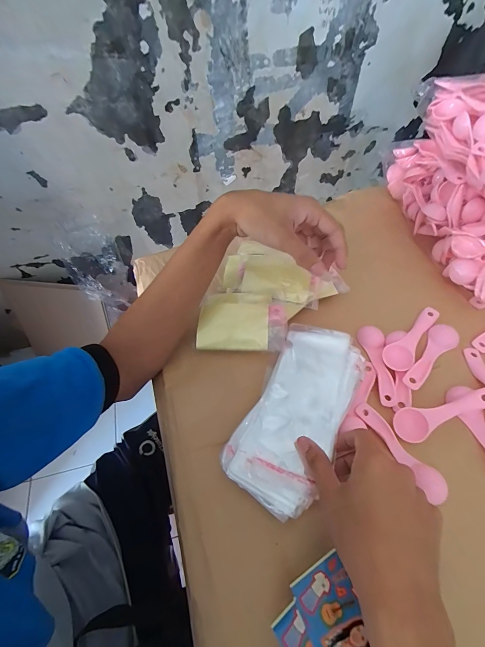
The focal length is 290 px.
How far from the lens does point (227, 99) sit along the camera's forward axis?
755 millimetres

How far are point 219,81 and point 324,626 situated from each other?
0.987m

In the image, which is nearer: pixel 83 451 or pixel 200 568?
pixel 200 568

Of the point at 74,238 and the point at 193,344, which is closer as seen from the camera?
the point at 193,344

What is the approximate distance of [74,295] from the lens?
102.4 cm

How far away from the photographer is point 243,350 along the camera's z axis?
36.5 cm

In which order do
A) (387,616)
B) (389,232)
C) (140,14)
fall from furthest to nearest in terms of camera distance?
(140,14) → (389,232) → (387,616)

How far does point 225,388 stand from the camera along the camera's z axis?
35.2cm

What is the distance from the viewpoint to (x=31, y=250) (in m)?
0.953

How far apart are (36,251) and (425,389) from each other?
114.4 centimetres

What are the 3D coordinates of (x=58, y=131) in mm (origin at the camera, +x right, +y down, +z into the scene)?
(-464, -481, 724)

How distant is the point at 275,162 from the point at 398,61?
1.302 feet

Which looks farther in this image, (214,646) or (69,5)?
(69,5)

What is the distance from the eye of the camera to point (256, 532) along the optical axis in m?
0.275

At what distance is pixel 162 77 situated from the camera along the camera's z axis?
69.1cm

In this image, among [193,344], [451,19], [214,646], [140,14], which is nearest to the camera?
[214,646]

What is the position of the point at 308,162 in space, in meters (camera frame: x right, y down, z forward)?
(0.223, -0.538, 0.964)

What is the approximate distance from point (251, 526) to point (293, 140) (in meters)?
0.986

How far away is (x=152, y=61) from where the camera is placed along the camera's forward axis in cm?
66.3

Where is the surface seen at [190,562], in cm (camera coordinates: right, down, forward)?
(-4.8, 22.1, 26.7)

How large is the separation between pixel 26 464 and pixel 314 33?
0.994 metres

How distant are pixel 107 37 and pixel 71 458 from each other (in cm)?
123.1

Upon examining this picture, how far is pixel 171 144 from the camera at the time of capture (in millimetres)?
819
